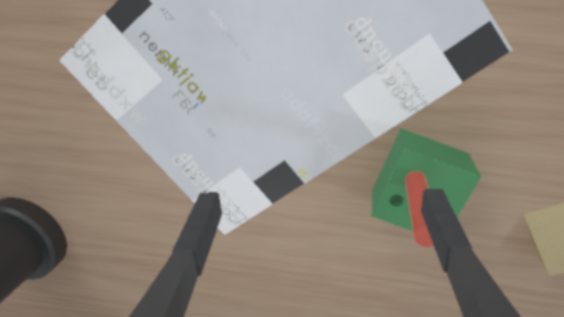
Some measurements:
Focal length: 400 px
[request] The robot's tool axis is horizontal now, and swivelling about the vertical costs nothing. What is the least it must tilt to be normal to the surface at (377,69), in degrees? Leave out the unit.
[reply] 90
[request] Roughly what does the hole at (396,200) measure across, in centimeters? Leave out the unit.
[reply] 1.1
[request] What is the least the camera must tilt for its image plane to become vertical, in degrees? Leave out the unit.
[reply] 62
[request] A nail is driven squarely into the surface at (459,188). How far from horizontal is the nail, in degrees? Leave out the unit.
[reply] 90
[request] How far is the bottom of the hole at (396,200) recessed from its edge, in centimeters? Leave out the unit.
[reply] 0.5
